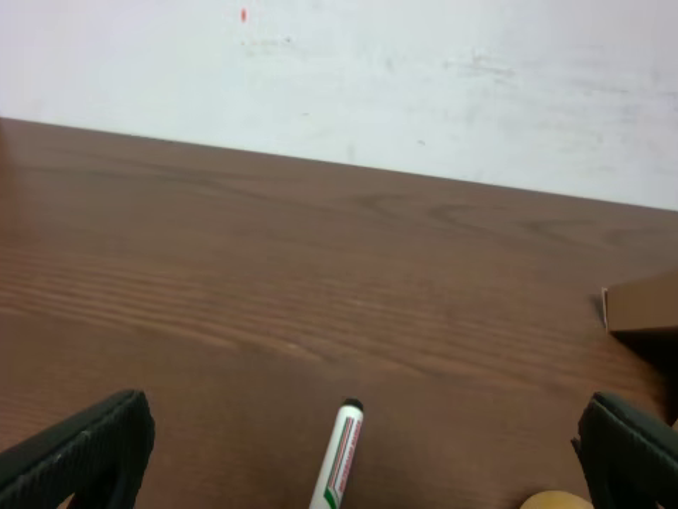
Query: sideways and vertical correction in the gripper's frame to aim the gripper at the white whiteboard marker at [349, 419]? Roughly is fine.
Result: Go 1 cm to the left and 13 cm down.
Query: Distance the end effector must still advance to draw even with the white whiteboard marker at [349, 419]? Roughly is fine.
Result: 13 cm from the fingertips.
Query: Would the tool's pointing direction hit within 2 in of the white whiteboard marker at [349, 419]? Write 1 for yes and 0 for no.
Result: 0
